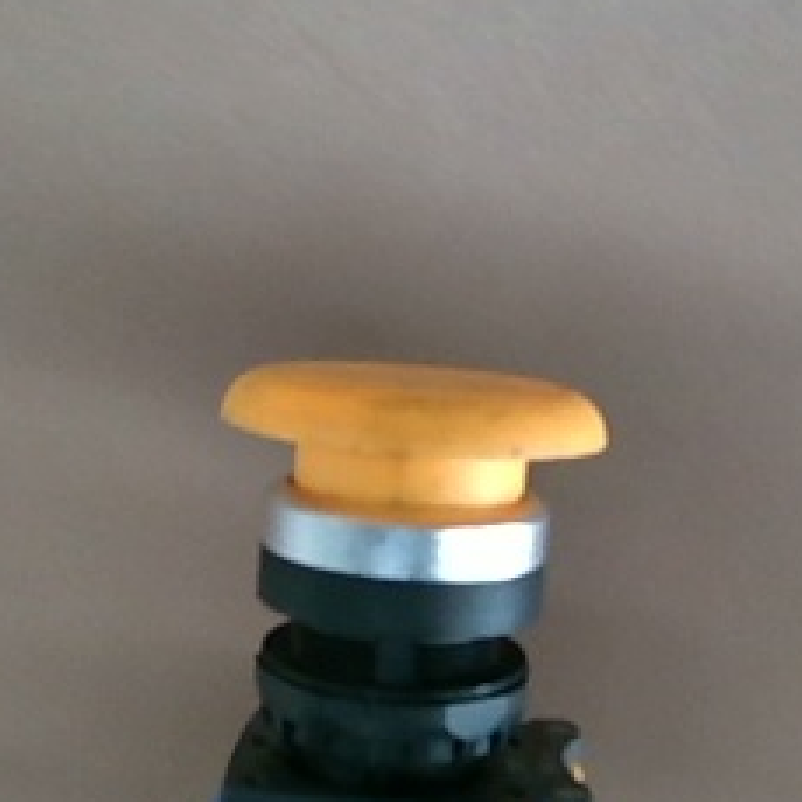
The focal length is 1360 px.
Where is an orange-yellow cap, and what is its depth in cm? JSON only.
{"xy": [393, 436], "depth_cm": 12.9}
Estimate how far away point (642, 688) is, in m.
0.263
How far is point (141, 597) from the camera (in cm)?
25.9
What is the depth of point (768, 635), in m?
0.260
